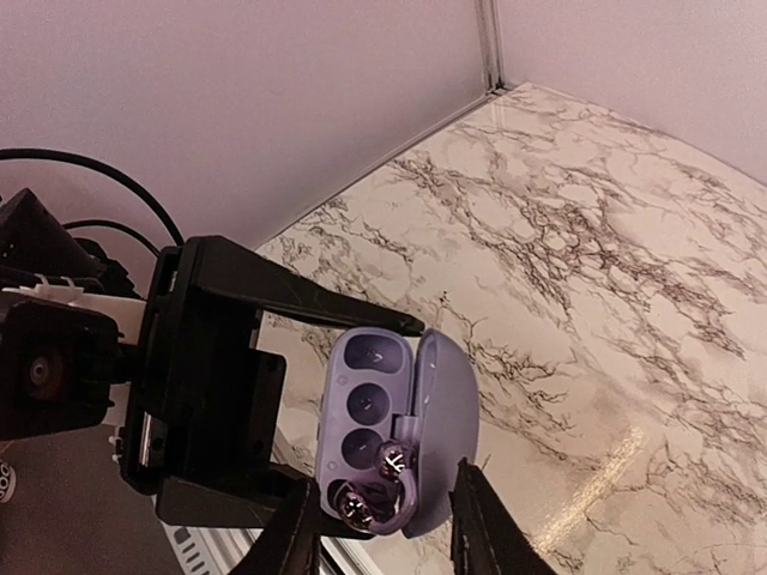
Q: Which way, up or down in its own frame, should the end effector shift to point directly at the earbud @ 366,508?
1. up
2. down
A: 2. down
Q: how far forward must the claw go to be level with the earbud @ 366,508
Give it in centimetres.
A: 0.9 centimetres
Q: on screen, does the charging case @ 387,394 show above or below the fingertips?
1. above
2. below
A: 1. above
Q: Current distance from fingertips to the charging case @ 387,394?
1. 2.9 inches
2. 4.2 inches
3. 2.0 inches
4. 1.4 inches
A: 4. 1.4 inches
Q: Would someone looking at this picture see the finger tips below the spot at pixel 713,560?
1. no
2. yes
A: 1. no
